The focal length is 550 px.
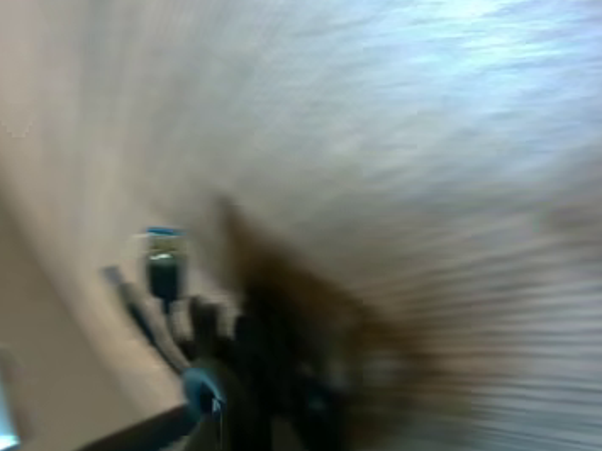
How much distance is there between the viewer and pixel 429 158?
0.350 ft

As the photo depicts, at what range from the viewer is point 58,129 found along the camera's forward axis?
0.298 metres

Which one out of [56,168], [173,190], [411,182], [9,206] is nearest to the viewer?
[411,182]

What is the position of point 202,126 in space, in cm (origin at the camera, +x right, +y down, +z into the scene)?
(-3.0, -3.0, 16.7)

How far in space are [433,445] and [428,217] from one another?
82mm

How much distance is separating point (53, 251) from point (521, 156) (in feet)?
1.827

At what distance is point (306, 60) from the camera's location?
0.386 feet

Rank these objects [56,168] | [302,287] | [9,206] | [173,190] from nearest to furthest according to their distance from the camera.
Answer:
1. [302,287]
2. [173,190]
3. [56,168]
4. [9,206]

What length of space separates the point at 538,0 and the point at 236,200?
4.48 inches

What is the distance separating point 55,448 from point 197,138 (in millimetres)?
772

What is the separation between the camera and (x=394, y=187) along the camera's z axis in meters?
0.118

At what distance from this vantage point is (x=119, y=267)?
1.167 ft

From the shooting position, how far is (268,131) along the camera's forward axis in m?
0.142

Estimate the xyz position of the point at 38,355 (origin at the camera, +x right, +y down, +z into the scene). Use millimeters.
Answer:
(-397, 196, 791)

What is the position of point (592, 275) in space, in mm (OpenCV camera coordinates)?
(47, 8, 94)

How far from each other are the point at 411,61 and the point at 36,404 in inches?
33.32

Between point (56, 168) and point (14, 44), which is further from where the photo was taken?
point (56, 168)

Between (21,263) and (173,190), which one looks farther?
(21,263)

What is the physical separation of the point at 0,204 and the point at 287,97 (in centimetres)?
70.9

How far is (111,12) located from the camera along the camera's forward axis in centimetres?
17.4

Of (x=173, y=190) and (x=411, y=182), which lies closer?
(x=411, y=182)

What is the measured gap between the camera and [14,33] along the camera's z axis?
0.264 metres

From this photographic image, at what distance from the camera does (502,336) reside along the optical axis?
117 mm
